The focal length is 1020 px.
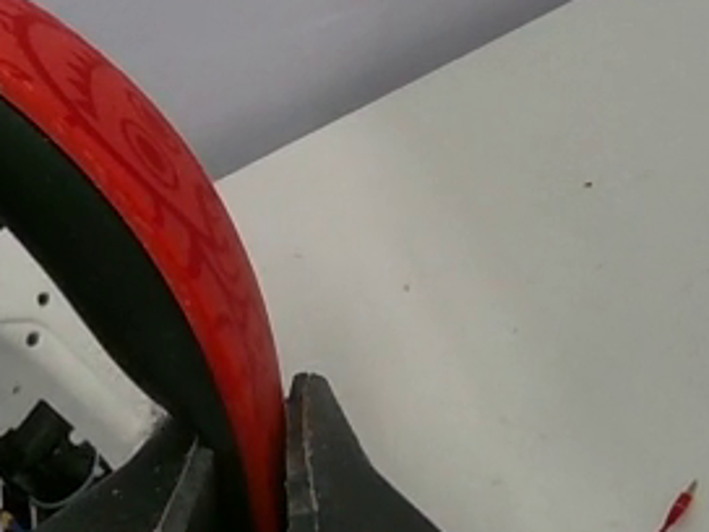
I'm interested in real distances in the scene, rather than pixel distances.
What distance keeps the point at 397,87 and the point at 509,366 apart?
1.323ft

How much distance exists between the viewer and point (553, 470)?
0.671m

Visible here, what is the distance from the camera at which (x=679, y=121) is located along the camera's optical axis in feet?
2.770

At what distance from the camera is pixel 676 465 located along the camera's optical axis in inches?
25.39

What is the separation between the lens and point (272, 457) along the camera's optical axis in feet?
0.392

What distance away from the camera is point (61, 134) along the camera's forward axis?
0.101 metres

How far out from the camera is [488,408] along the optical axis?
28.44 inches

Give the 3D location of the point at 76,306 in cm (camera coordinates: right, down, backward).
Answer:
(-3.1, 0.4, -11.1)

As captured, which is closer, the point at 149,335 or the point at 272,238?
the point at 149,335

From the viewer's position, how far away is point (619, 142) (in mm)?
852

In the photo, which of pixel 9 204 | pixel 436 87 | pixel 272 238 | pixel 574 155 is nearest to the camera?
pixel 9 204

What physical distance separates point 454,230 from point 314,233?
13.3cm

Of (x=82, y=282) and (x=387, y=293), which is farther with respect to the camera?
(x=387, y=293)

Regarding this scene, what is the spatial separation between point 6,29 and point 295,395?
0.205 ft

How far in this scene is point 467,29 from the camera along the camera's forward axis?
1033mm

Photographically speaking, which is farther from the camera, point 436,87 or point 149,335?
point 436,87

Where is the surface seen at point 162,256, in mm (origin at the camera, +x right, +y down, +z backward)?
(-20, -1, -105)

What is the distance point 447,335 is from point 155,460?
67.7cm

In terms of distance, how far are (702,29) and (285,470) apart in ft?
2.892

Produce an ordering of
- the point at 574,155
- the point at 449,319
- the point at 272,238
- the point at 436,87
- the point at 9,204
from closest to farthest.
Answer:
the point at 9,204 → the point at 449,319 → the point at 574,155 → the point at 272,238 → the point at 436,87

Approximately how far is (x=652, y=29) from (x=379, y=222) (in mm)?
308

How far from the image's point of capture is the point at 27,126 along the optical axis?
3.95 inches

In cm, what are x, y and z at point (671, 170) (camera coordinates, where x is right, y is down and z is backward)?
(24.8, -7.5, -81.2)
